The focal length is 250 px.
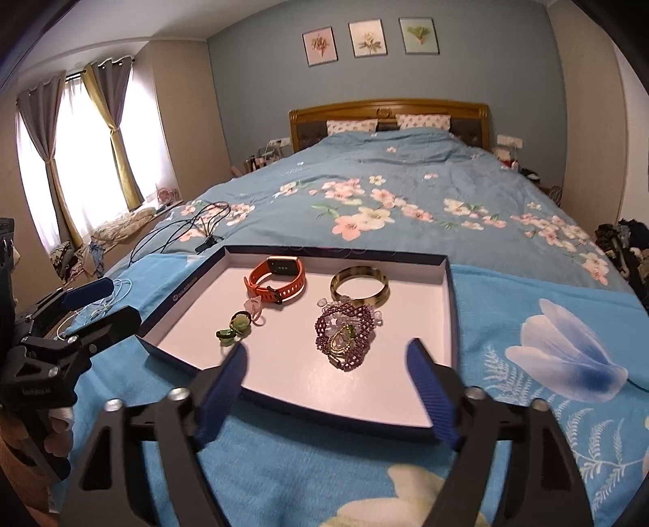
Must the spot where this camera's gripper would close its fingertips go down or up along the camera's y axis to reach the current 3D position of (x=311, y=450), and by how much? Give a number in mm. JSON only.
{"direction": "down", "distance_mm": 77}

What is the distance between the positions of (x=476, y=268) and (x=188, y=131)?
2799 millimetres

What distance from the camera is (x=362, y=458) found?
0.425 ft

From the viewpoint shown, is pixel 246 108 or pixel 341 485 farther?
pixel 246 108

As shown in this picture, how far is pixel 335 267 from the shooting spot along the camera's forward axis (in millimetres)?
294

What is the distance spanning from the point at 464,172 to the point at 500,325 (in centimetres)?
105.0

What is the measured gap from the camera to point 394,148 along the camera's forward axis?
146.0 cm

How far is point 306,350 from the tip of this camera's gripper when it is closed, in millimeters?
87

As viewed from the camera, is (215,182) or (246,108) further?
(215,182)

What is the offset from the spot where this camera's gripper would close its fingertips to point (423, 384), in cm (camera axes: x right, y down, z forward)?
(3.8, 0.5, -4.2)

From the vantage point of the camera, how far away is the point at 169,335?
9.63 inches

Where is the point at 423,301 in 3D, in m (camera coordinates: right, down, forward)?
(0.098, 0.021, 0.237)

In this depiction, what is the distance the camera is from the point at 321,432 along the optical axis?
14.9 cm

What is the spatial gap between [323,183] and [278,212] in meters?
0.23

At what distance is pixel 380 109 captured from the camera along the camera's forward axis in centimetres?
170.3

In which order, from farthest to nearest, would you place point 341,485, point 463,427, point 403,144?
point 403,144, point 341,485, point 463,427

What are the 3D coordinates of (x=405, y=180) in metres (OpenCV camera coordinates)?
(0.305, -0.384, 0.862)

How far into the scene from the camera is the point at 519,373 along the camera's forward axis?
0.15 meters

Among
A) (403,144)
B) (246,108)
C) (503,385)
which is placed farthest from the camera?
(246,108)

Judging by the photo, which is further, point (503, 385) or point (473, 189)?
point (473, 189)

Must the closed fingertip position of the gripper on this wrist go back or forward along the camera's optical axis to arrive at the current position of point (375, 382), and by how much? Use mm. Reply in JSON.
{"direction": "forward", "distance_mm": 46}

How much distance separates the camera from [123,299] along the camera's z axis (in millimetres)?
321

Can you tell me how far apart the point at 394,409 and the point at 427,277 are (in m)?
0.15

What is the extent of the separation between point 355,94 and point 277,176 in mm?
1374

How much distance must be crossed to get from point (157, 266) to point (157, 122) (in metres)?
2.34

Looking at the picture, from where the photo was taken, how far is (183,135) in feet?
6.28

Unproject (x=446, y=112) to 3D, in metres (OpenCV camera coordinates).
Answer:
(0.977, -1.361, 1.497)
